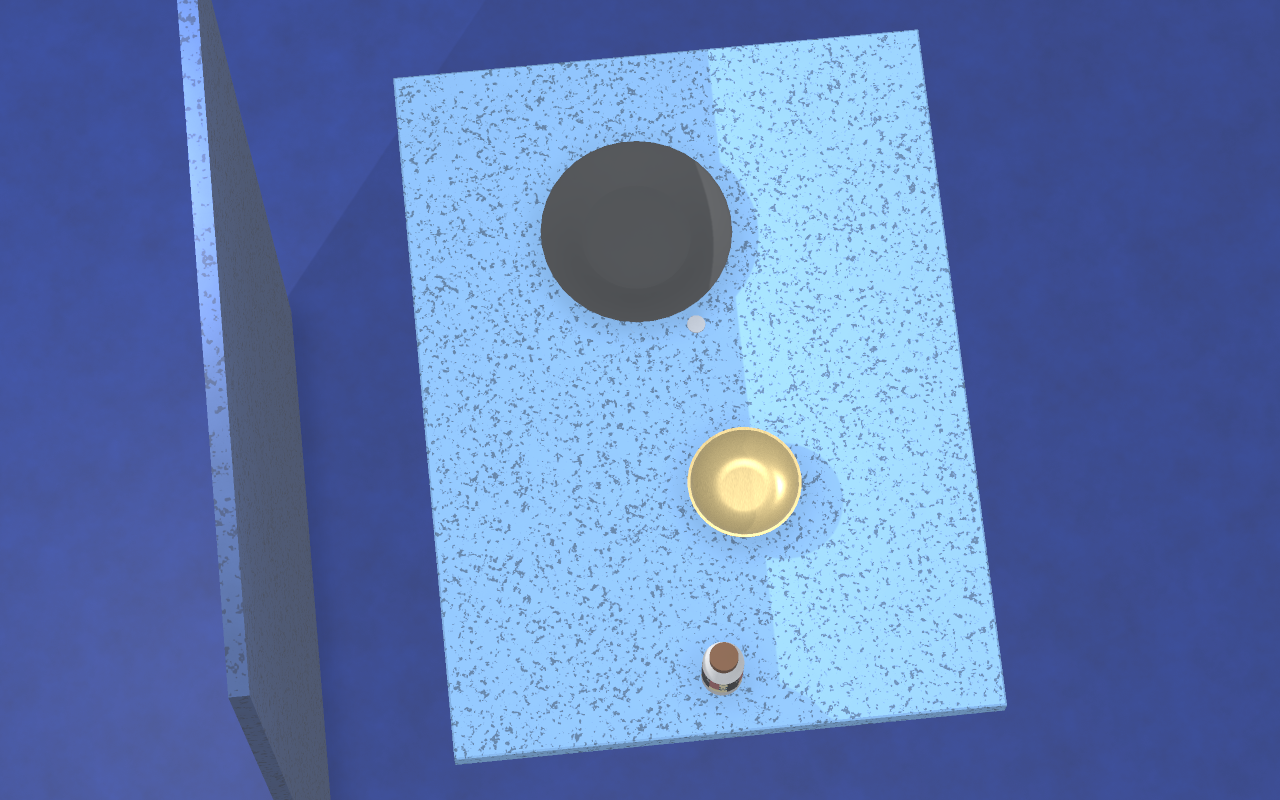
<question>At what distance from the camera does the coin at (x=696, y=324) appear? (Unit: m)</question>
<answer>about 4.21m</answer>
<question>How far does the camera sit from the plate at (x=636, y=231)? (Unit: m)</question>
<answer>about 4.24m</answer>
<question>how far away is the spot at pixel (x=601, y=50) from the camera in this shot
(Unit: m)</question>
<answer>about 5.18m</answer>
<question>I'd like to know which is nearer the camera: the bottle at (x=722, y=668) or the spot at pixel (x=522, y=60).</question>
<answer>the bottle at (x=722, y=668)</answer>
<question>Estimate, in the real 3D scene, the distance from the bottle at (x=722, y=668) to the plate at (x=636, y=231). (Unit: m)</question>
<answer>about 0.52m</answer>
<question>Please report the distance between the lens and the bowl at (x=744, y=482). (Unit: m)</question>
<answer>about 4.16m</answer>
